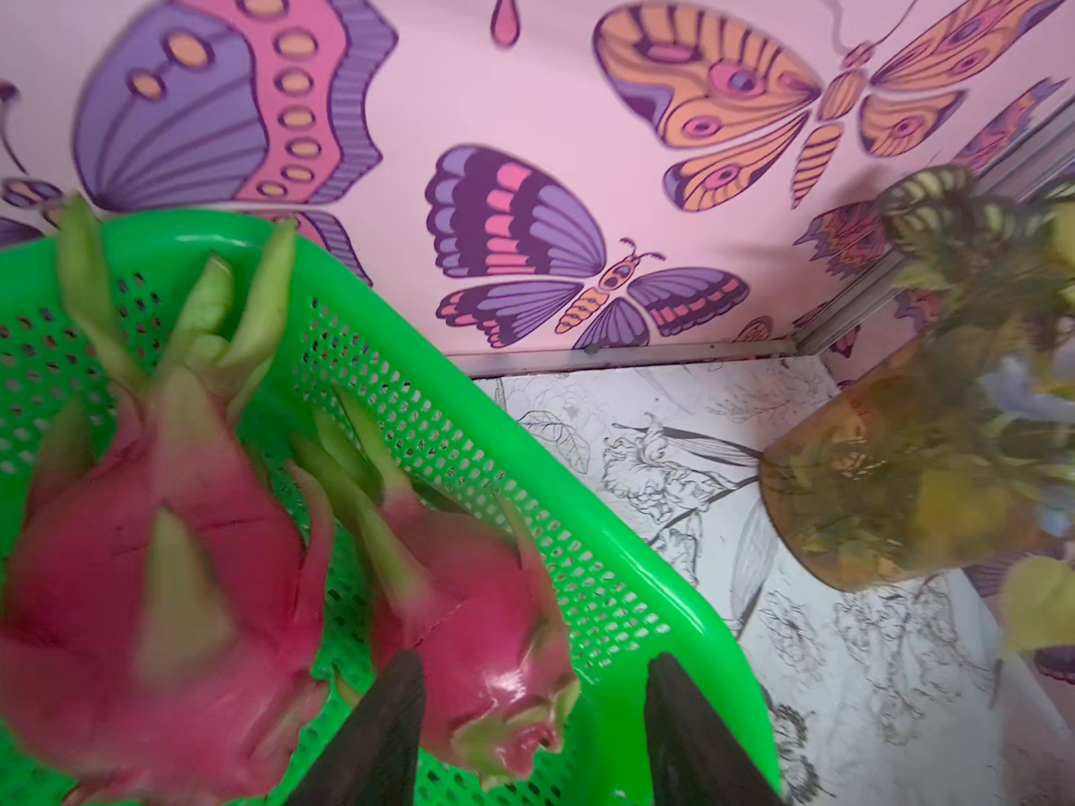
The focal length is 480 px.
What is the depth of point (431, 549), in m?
0.21
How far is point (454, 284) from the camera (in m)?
0.34
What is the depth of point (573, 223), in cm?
33.5
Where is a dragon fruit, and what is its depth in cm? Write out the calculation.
Location: (468, 607)
Opposite edges: (373, 606), (535, 544)
Span in pixels = sqrt((535 - 373)^2 + (606 - 544)^2) = 173 px
Actual span: about 7.1 cm
Distance from the camera = focal length * actual span / span in pixels = 480 * 7.1 / 173 = 19.7 cm
